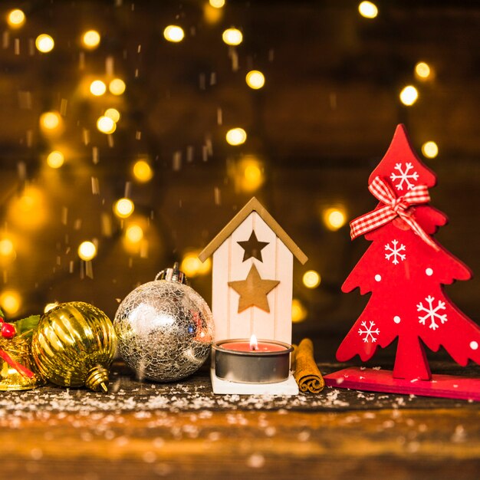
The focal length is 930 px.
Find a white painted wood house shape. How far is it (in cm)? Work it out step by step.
Pixel: (252, 277)
Endpoints: (252, 198), (257, 336)
Apparent size = sqrt((257 - 252)**2 + (336 - 198)**2) = 138 px
True size ~ 7.3 cm
Depth = focal length * true size / apparent size = 930 * 7.3 / 138 = 49.2 cm
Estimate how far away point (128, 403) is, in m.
0.435
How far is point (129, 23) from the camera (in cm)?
55.2
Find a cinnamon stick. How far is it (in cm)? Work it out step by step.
Pixel: (307, 368)
Endpoints: (300, 341), (313, 392)
Apparent size = sqrt((313 - 300)**2 + (392 - 341)**2) = 53 px
True size ~ 2.7 cm
Depth = focal length * true size / apparent size = 930 * 2.7 / 53 = 47.4 cm
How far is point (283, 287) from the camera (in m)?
0.489
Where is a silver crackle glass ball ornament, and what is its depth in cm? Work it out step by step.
Pixel: (164, 329)
Endpoints: (161, 381), (167, 269)
Apparent size = sqrt((167 - 161)**2 + (381 - 269)**2) = 112 px
True size ~ 5.6 cm
Depth = focal length * true size / apparent size = 930 * 5.6 / 112 = 46.5 cm
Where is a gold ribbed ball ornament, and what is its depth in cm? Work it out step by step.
Pixel: (74, 346)
Endpoints: (59, 304), (94, 391)
Apparent size = sqrt((94 - 59)**2 + (391 - 304)**2) = 94 px
True size ~ 4.6 cm
Depth = focal length * true size / apparent size = 930 * 4.6 / 94 = 45.5 cm
